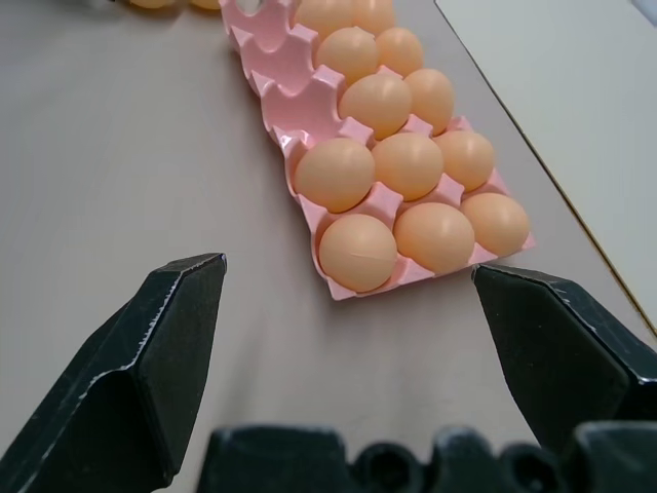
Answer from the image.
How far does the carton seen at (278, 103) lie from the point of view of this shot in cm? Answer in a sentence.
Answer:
The z-distance from the camera to the carton seen at (278, 103) is 24.1 centimetres.
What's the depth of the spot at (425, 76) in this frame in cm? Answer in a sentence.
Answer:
Judging by eye, the spot at (425, 76) is 26.0 centimetres from the camera.
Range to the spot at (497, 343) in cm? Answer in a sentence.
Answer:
The spot at (497, 343) lies at roughly 9.3 centimetres from the camera.
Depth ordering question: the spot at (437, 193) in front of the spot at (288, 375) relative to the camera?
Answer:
No.
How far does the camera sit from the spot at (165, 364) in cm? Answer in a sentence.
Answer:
The range from the camera to the spot at (165, 364) is 6.5 centimetres.
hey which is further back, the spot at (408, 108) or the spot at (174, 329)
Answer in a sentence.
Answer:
From the camera's viewpoint, the farther of the spot at (408, 108) and the spot at (174, 329) is the spot at (408, 108).
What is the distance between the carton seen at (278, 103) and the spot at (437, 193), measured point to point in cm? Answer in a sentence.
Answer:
The 3D distance between the carton seen at (278, 103) and the spot at (437, 193) comes to 10.7 centimetres.
